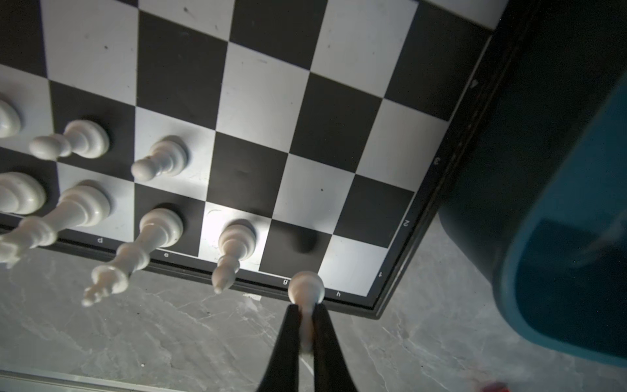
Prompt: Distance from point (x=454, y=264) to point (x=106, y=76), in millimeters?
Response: 229 mm

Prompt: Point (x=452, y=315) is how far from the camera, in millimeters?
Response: 181 mm

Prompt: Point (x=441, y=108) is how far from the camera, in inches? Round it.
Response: 4 in

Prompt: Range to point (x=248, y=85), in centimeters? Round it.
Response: 10 cm

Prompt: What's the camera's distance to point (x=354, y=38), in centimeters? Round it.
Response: 9 cm

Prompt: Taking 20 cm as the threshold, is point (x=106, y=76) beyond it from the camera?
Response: no

